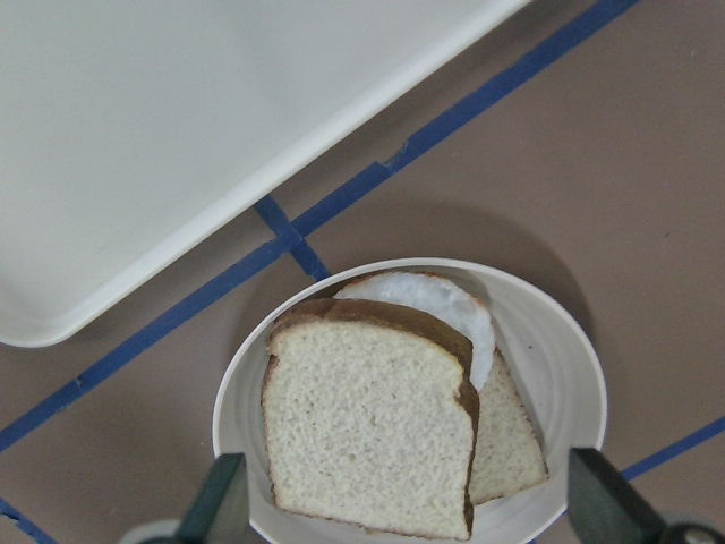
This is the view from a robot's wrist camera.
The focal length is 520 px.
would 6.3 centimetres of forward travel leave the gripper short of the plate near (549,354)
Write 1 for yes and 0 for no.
1
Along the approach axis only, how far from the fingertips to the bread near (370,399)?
Depth-wise, along the approach, the bread near (370,399) lies in front of the fingers by 7.2 centimetres.
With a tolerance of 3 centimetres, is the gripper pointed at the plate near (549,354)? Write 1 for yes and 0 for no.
0
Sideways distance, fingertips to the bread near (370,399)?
Measured left/right from the fingertips, the bread near (370,399) sits 1.0 centimetres to the left.
